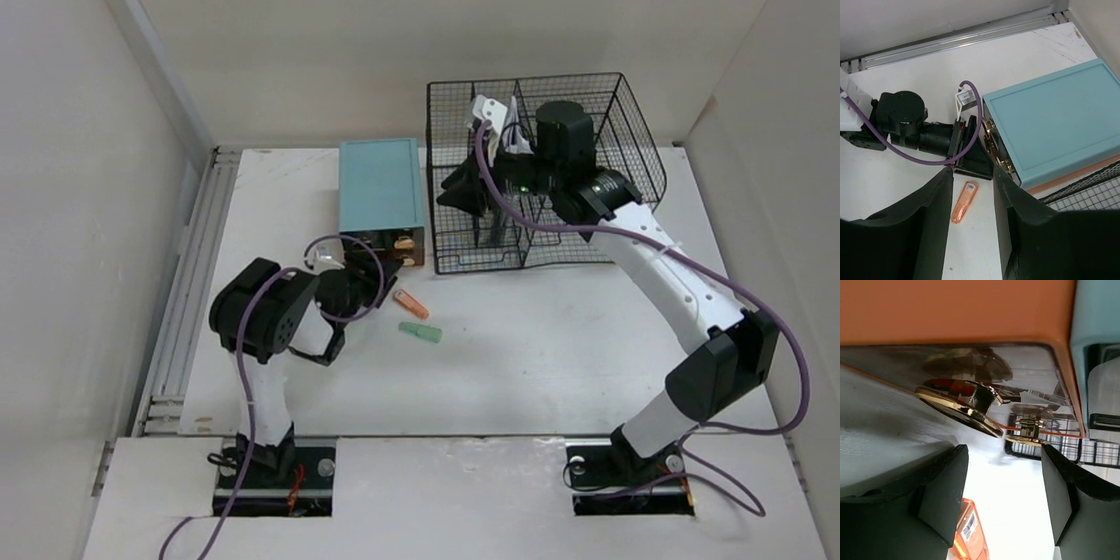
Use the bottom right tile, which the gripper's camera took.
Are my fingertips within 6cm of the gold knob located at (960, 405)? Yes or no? no
